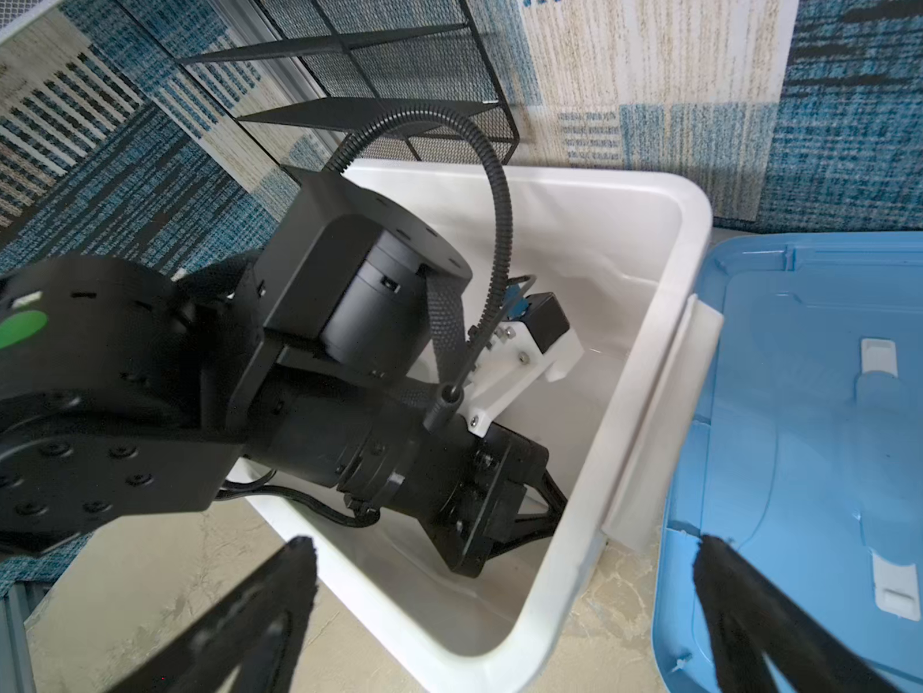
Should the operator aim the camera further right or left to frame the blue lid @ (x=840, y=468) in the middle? Right
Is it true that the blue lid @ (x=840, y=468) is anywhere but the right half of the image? No
